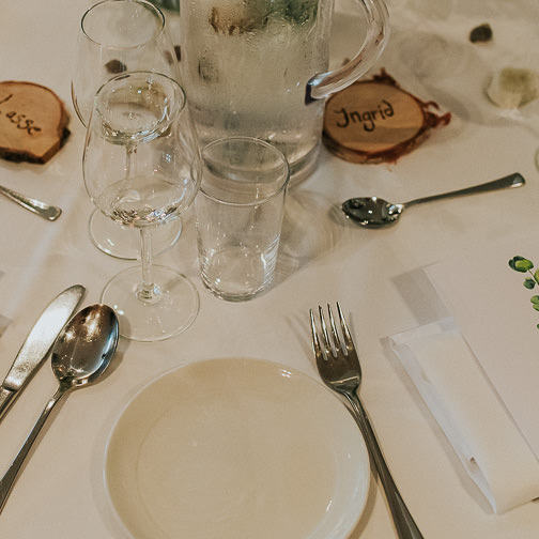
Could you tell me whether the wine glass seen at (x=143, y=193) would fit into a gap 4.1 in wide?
Yep.
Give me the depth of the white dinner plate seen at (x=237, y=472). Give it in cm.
79.0 cm.
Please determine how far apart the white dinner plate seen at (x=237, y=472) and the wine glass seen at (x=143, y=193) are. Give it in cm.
18.5 cm.
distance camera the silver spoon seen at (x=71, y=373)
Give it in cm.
83.9 cm.
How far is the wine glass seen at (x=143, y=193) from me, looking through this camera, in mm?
818 mm.
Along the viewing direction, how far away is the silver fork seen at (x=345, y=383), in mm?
829 mm.
